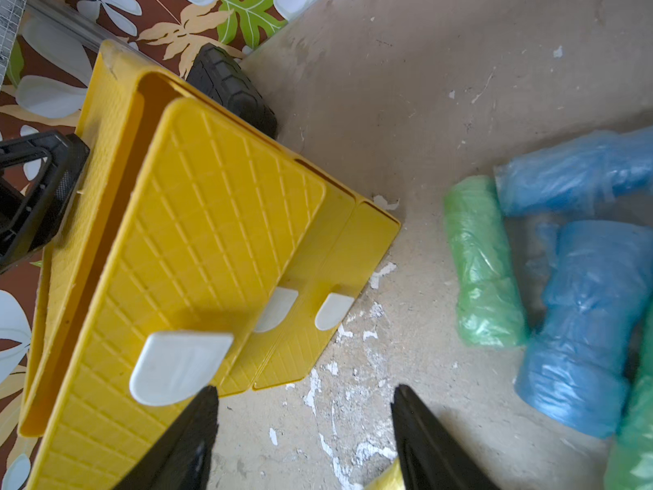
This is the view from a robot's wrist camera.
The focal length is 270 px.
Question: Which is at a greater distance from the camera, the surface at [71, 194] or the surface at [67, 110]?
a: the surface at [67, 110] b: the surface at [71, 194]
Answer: a

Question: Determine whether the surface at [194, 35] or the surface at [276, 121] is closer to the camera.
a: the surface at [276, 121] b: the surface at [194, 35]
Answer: a

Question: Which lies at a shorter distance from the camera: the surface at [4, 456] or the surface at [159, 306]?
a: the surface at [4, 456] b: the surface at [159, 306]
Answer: b

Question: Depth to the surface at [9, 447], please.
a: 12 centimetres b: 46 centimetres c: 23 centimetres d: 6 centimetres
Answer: b

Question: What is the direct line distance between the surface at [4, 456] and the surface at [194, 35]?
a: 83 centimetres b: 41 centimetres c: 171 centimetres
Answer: a

